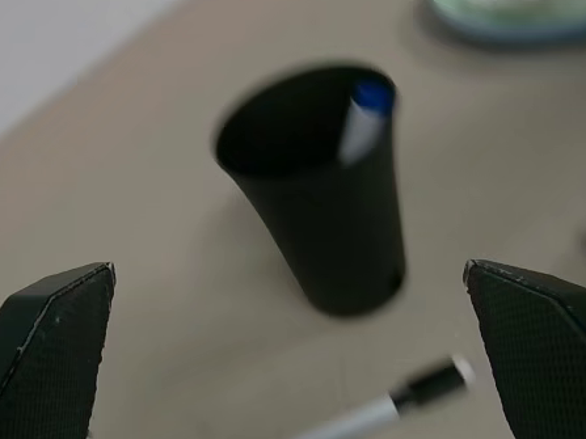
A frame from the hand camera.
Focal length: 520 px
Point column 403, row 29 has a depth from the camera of 46 centimetres.
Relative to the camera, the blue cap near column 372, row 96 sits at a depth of 23 centimetres.
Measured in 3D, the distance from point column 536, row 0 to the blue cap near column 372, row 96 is 25 centimetres.
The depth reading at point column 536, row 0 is 40 centimetres.
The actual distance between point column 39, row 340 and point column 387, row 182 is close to 19 centimetres.
